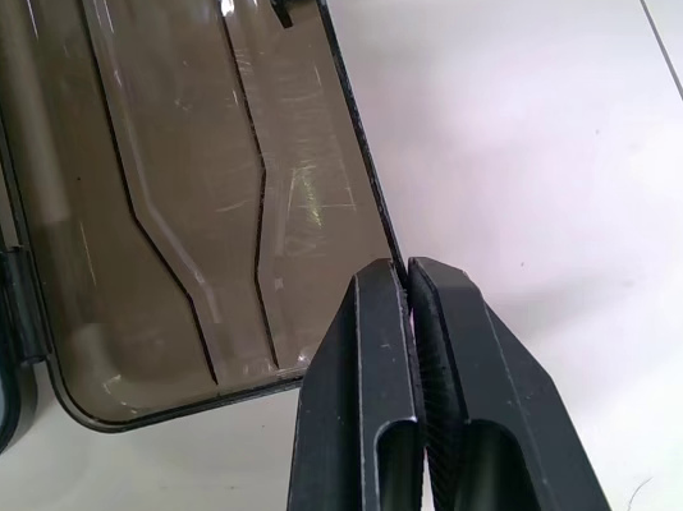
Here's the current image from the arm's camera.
Query: How much further from the lens than the surface at (255, 1) is the surface at (462, 122)? (Unit: centimetres)
Result: 4.9 centimeters
Query: Give me the range from the camera to the surface at (69, 470). (Unit: centimetres)
Result: 12.3 centimeters
Query: The surface at (541, 171) is how far from the camera? (Unit: centimetres)
Result: 17.7 centimeters
Query: Find the depth of the surface at (187, 35). (Unit: centimetres)
Result: 12.2 centimeters
Query: How far off is the surface at (83, 231) from whoever took this picture? (Unit: centimetres)
Result: 11.8 centimeters
